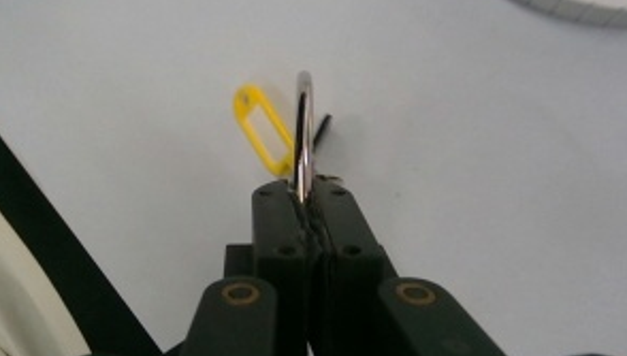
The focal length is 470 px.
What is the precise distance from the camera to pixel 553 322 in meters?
0.203

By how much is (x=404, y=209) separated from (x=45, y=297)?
0.270 m

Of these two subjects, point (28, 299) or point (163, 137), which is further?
point (28, 299)

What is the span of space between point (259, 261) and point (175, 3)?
0.673 ft

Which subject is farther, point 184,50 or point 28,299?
point 28,299

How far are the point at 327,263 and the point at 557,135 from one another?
6.33 inches

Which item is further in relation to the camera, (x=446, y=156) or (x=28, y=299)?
(x=28, y=299)

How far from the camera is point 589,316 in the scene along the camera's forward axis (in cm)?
20.1

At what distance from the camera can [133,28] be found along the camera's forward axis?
24.5 cm

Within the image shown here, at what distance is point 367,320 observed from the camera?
3.19 inches

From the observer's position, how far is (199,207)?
23.2 cm

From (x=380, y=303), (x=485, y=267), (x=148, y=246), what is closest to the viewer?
(x=380, y=303)

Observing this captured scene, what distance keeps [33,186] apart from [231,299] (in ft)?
1.070

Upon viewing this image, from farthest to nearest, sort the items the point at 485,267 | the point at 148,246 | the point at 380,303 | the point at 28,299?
the point at 28,299 → the point at 148,246 → the point at 485,267 → the point at 380,303

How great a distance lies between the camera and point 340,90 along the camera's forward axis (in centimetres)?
22.4

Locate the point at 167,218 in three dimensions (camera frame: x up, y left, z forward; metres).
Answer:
(-0.021, 0.077, 0.235)

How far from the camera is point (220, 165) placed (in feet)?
0.761

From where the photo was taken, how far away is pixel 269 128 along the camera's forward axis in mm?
228

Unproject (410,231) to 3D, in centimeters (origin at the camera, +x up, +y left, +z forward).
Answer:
(-2.4, -4.3, 21.4)

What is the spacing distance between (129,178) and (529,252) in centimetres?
19.6

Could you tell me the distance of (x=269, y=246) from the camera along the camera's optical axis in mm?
83

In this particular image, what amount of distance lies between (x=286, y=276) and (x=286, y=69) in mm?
166

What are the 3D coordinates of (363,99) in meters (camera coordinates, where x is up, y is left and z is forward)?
(0.037, -0.022, 0.222)
